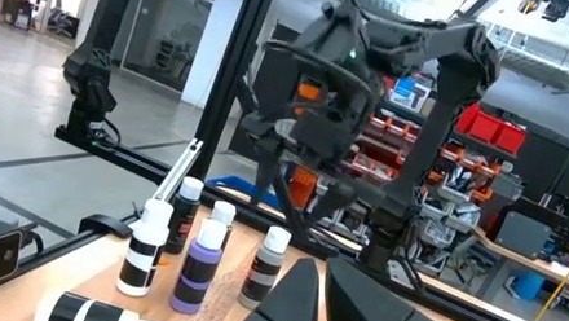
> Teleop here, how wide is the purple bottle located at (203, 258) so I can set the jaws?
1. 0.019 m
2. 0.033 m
2
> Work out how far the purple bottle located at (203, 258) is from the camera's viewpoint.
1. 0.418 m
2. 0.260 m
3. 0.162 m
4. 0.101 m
1
